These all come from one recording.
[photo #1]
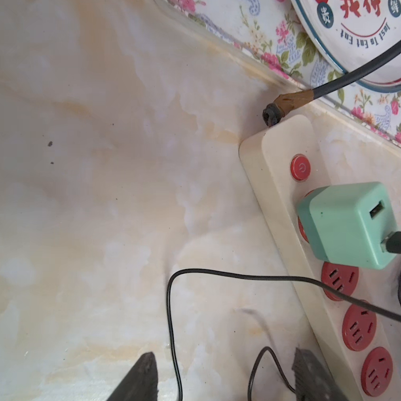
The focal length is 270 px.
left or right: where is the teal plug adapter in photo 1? right
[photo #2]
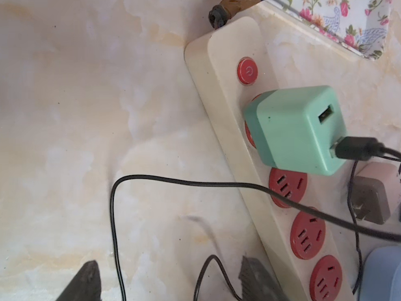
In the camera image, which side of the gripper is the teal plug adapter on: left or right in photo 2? right
